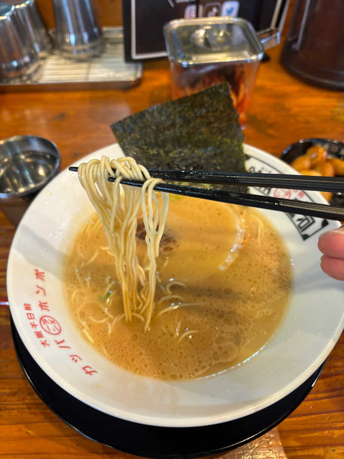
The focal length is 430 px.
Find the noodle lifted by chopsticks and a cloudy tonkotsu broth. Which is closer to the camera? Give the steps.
Noodle lifted by chopsticks: at (126, 225), depth ~ 25.8 cm
Cloudy tonkotsu broth: at (190, 293), depth ~ 30.4 cm
Compare the depths: 25.8 < 30.4
Answer: noodle lifted by chopsticks
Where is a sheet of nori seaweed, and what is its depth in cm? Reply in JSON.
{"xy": [186, 134], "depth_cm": 33.6}
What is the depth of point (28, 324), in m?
0.249
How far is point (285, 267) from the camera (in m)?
0.308
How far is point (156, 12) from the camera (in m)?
0.426
